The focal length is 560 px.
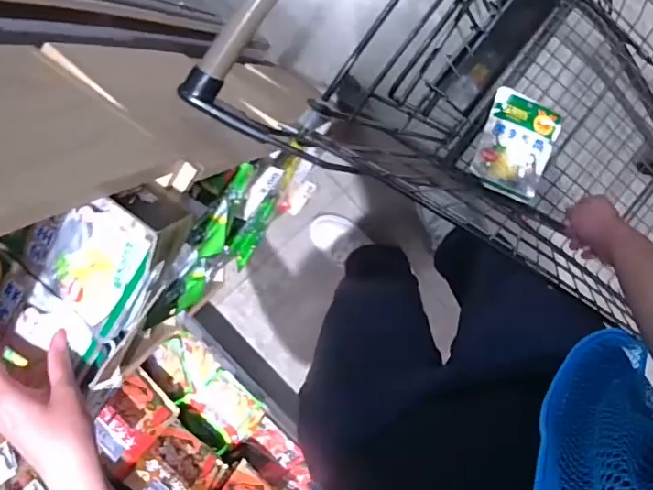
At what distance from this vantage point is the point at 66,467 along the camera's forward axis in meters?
0.365

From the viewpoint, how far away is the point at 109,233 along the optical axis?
41.3 cm

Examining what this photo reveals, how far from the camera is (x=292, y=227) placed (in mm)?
1425

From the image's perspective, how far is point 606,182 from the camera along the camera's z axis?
2.771ft

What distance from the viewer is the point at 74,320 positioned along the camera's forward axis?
0.444 metres

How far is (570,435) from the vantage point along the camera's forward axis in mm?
318

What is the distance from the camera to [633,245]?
0.531 m

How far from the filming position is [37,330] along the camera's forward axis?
437 millimetres

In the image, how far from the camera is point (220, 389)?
140.2 cm

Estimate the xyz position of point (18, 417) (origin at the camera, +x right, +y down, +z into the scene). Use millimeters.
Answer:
(-236, 130, 369)
